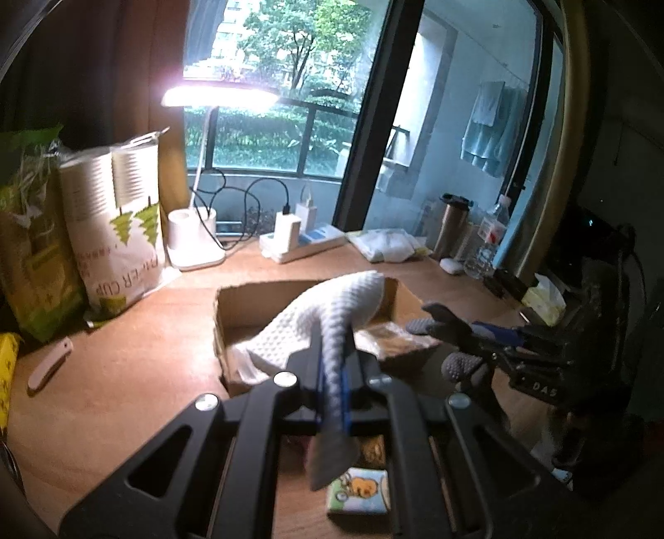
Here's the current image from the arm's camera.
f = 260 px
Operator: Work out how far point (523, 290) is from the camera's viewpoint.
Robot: I'd estimate 541 mm.
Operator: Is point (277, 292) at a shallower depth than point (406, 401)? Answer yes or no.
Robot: no
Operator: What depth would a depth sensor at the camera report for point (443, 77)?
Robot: Point (443, 77) sits about 1684 mm away.
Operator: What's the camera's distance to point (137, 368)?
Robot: 211 mm or so.
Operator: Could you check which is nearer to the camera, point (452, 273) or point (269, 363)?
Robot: That's point (269, 363).
